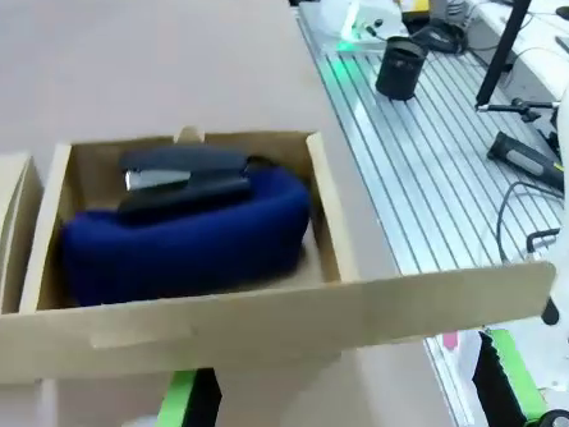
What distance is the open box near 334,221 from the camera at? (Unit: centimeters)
Roughly 36.3cm.

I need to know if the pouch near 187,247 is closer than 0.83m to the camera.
Yep.

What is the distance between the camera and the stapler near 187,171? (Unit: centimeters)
Close to 40.0cm.

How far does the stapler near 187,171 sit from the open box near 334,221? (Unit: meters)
About 0.137m.

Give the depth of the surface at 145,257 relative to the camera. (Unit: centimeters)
Around 34.3cm.

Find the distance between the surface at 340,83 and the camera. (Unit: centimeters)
I'd say 87.4cm.

